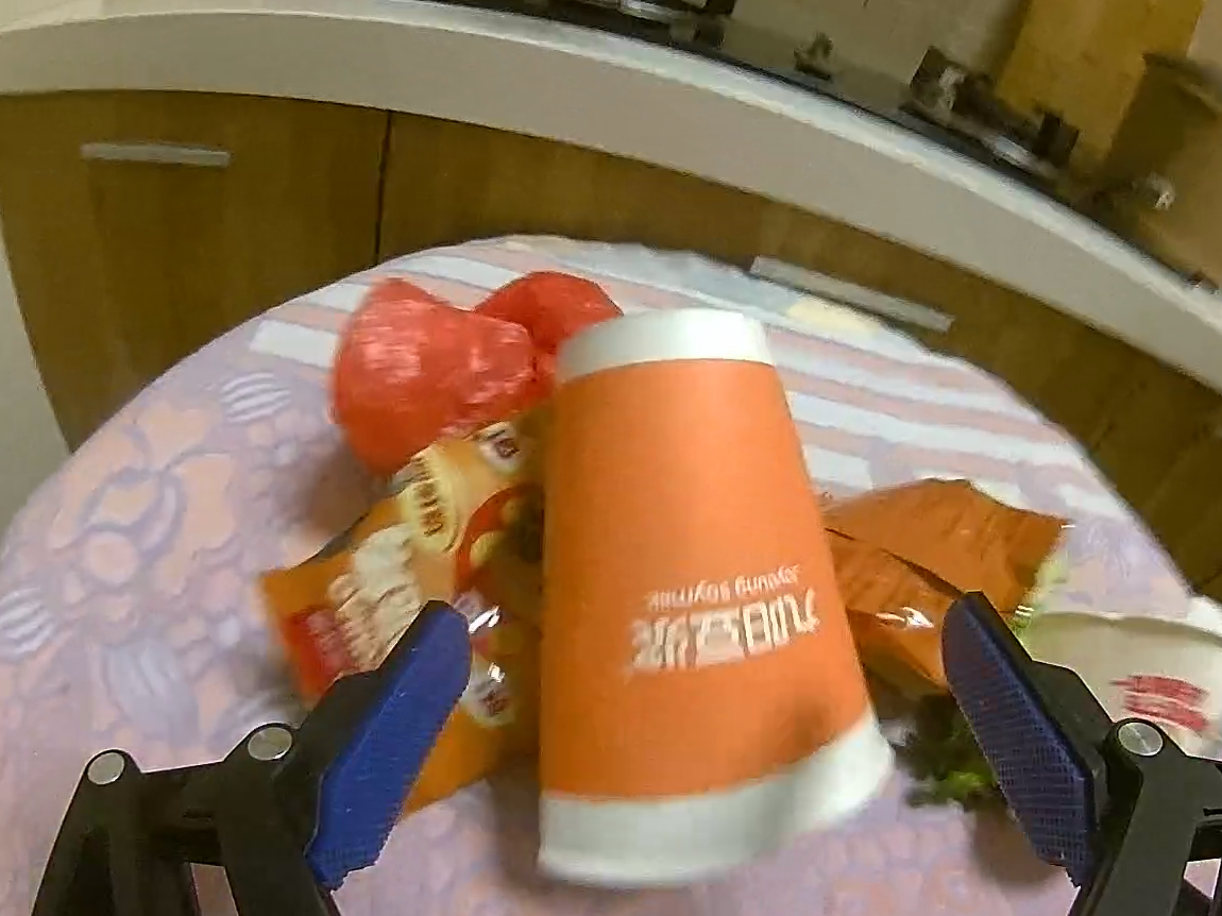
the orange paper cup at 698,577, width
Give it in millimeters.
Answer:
66 mm wide.
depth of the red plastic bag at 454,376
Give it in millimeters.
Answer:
159 mm or so.
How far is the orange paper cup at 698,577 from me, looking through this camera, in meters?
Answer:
0.123 m, roughly.
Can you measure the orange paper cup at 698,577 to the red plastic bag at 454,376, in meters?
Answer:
About 0.084 m.
